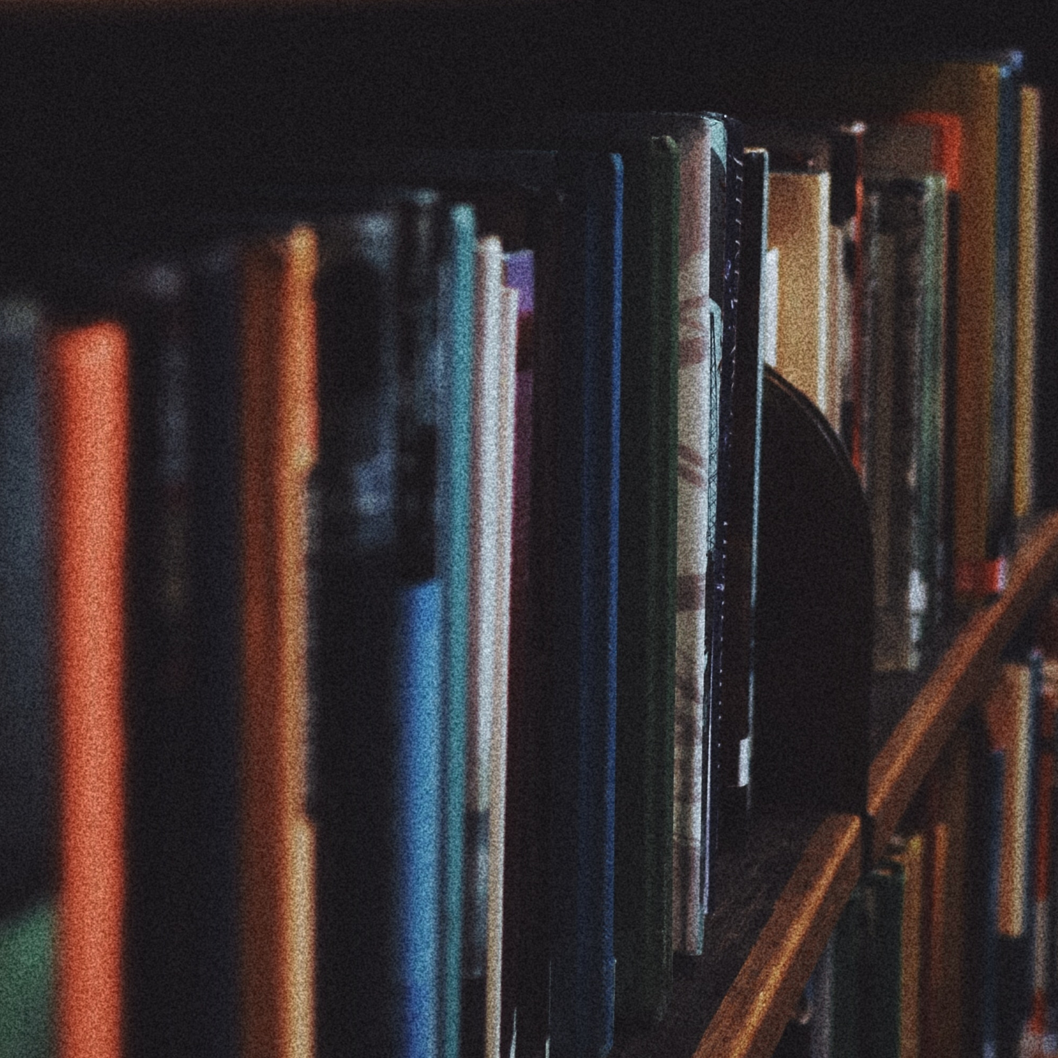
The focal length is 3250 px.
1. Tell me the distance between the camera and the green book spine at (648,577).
98.0 cm
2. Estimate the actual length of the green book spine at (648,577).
26.5 cm
